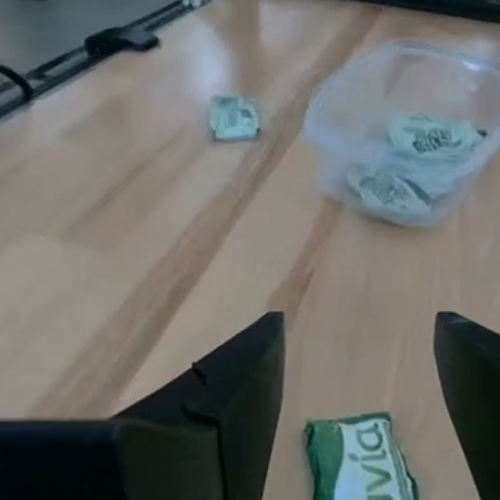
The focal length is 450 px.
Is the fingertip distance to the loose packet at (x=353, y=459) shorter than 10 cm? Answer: yes
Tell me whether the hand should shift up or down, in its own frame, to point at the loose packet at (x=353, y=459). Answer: down
